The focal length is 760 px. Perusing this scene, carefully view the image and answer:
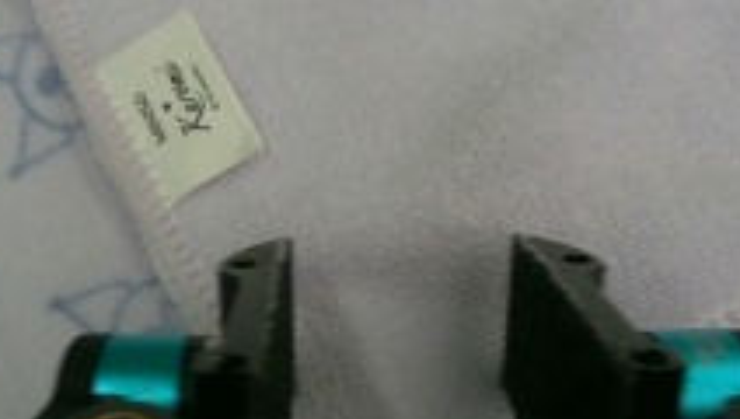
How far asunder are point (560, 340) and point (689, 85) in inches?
2.71

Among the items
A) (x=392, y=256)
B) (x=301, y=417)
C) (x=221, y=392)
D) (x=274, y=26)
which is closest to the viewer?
(x=221, y=392)

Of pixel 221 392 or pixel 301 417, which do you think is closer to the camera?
pixel 221 392

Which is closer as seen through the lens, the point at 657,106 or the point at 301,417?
the point at 301,417

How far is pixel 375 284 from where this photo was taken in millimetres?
114

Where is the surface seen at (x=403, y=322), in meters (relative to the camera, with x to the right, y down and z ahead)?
(0.005, 0.017, 0.112)

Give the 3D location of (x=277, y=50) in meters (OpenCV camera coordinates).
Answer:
(-0.016, -0.028, 0.135)

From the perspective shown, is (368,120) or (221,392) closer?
(221,392)

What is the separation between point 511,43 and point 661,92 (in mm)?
26

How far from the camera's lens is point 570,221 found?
0.375 feet

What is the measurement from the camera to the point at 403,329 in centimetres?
11.1

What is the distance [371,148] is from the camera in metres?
0.125

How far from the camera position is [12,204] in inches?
4.81

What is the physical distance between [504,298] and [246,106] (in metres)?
0.056

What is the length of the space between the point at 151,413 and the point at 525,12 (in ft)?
0.328

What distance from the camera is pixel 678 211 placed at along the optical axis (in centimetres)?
12.0

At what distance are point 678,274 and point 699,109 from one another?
35mm

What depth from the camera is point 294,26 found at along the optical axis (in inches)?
5.42

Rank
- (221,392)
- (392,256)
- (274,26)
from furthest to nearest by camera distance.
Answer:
(274,26) → (392,256) → (221,392)

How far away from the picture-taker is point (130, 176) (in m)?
0.124

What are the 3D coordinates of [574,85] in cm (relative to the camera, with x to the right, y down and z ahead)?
(3.4, -2.0, 13.1)

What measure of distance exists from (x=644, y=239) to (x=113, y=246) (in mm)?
81

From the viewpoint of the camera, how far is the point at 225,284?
0.087 m
